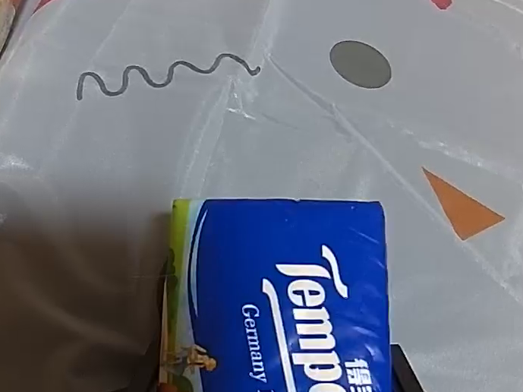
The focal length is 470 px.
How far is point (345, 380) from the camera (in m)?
0.095
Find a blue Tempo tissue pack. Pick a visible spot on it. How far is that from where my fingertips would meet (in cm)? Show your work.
Where the fingertips would meet: at (277, 358), depth ≈ 12.9 cm
Blue Tempo tissue pack: at (274, 376), depth ≈ 9.5 cm
Forward = object depth - fingertip depth = 9.5 - 12.9 = -3.4 cm
Right of the fingertips ≈ -0.1 cm
Down from the fingertips ≈ -0.6 cm
Straight-line distance = √(forward² + right² + down²) = √((-3.4)² + (-0.1)² + (-0.6)²) = 3.5 cm
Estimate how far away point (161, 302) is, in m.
0.125
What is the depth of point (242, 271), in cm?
10.5
